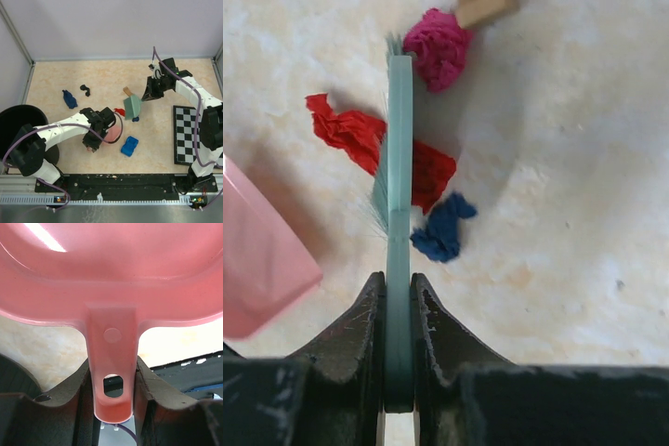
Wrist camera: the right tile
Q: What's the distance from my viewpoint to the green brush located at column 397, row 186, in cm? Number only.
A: 13.0
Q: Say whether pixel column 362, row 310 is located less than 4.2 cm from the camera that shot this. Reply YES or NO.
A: NO.
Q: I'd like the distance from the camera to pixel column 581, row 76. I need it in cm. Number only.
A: 20.7
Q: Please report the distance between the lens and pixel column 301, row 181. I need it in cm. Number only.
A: 31.6
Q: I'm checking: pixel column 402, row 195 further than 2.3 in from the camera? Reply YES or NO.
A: YES.
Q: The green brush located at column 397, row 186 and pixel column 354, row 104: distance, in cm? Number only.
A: 16.3
